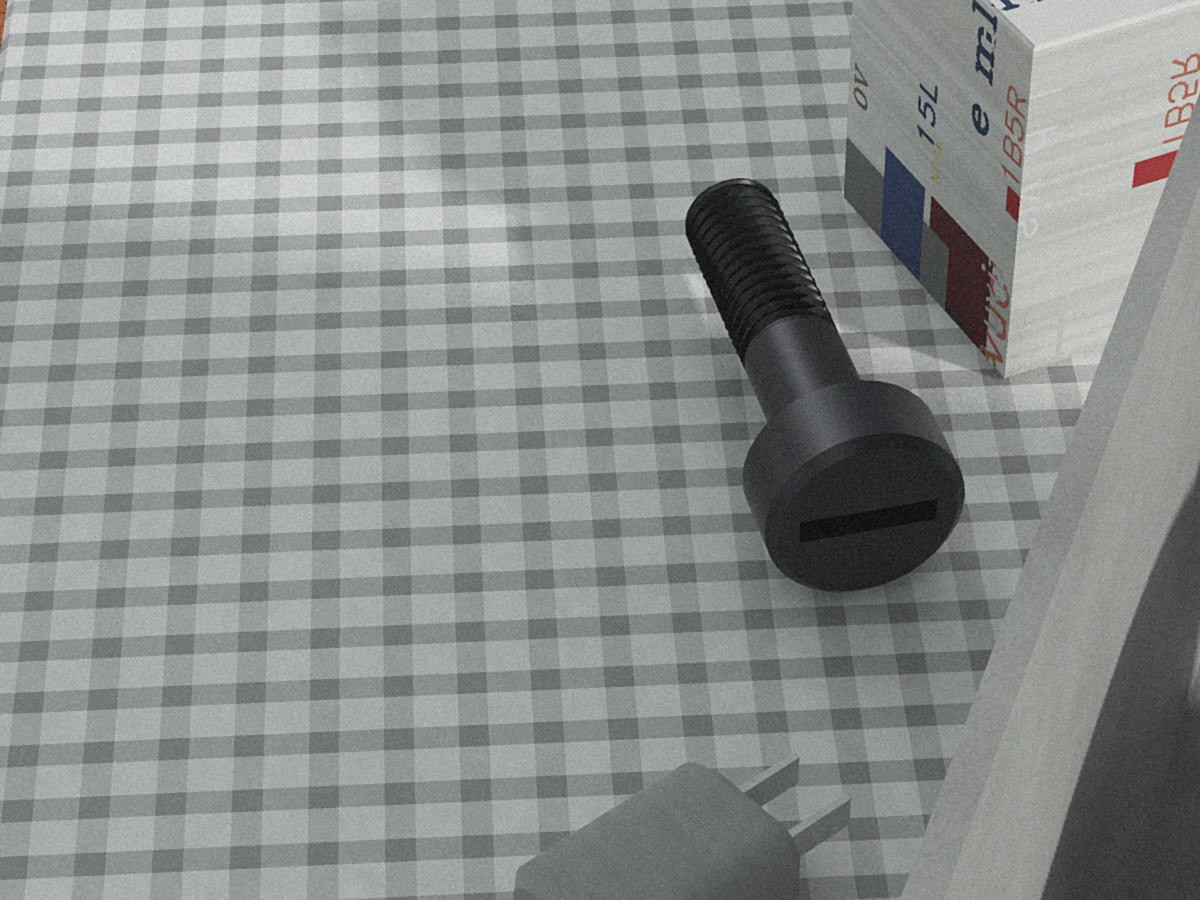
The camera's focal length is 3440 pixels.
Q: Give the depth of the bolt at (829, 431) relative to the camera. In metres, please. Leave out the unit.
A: 0.614
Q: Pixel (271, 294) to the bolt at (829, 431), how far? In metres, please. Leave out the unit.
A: 0.144
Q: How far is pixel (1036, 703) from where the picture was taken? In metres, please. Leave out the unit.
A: 0.395
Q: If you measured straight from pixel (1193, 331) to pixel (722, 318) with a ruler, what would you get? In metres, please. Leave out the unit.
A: 0.203
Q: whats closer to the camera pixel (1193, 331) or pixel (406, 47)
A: pixel (1193, 331)
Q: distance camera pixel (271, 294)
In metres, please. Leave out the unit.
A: 0.705
